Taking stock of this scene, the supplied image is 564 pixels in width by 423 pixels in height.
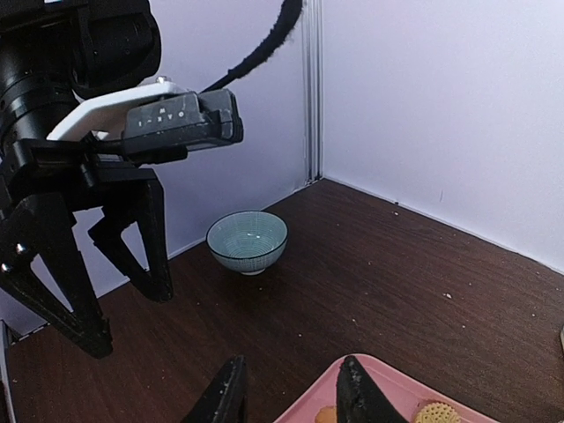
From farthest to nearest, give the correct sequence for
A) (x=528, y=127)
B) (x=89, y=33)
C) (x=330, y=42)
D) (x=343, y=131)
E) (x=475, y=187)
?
(x=343, y=131) → (x=330, y=42) → (x=475, y=187) → (x=528, y=127) → (x=89, y=33)

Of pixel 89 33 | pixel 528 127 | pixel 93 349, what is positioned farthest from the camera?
pixel 528 127

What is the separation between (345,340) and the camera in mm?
315

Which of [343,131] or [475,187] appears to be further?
[343,131]

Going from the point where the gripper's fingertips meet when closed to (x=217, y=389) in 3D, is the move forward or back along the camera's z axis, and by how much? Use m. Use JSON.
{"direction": "back", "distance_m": 0.022}

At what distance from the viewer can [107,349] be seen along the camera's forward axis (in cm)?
11.1

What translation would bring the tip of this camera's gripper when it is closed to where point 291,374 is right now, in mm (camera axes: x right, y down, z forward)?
(4, 118, 187)

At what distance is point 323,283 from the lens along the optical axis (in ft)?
1.304

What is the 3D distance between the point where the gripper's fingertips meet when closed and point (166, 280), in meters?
0.118

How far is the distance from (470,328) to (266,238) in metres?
0.306

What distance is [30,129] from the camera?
113 millimetres

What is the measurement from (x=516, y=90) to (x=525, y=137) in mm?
76

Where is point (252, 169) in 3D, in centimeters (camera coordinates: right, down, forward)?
(-6.8, -7.9, 59.5)

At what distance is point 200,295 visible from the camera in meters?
0.382

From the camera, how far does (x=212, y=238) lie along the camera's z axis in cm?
40.4

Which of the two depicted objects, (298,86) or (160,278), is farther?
(298,86)

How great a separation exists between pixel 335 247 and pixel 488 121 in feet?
1.104

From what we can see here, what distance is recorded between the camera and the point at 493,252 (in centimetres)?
42.2

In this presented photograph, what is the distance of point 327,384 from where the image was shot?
0.263 metres

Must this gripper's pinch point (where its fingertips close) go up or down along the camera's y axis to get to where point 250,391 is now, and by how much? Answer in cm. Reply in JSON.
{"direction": "down", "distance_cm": 12.9}

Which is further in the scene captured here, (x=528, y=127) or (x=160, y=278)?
(x=528, y=127)

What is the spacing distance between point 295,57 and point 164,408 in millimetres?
631

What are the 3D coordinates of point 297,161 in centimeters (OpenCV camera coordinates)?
(2.6, -10.9, 68.2)

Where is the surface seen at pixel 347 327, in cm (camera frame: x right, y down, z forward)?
(7.2, 14.0, 33.0)

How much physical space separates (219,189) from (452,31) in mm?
507

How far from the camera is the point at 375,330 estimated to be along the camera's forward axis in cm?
32.4

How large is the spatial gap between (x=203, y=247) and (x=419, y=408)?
386 mm
